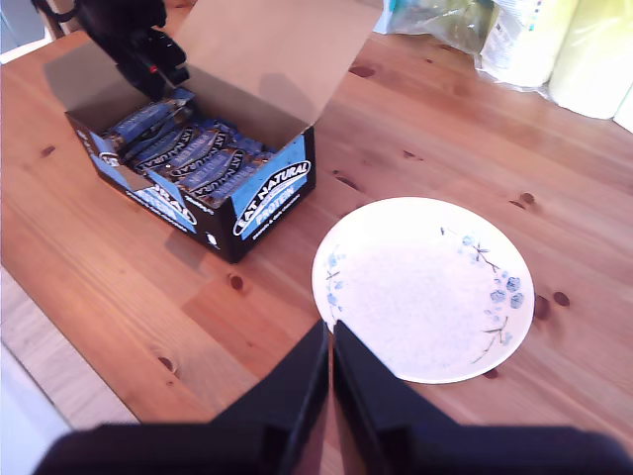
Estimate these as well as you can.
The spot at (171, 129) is 2.6 centimetres above the tabletop.
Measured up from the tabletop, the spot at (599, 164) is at 0.0 centimetres.
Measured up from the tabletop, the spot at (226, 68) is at 9.8 centimetres.
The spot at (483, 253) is 1.9 centimetres above the tabletop.
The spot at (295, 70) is 11.7 centimetres above the tabletop.
